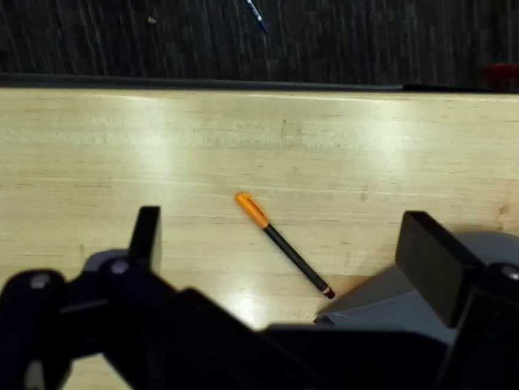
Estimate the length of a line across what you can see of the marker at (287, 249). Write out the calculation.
Actual span ≈ 14.7 cm
Endpoints: (238, 192), (330, 299)
Span in pixels = √((330 - 238)² + (299 - 192)²) = 141 px
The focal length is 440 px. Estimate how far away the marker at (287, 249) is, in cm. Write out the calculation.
Depth = focal length · actual span / span in pixels = 440 · 14.7 / 141 = 45.9 cm
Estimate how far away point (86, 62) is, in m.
1.249
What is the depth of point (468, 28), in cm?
118.9
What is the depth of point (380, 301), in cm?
42.7
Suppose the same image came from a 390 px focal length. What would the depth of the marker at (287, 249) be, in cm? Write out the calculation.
Depth = focal length · actual span / span in pixels = 390 · 14.7 / 141 = 40.7 cm
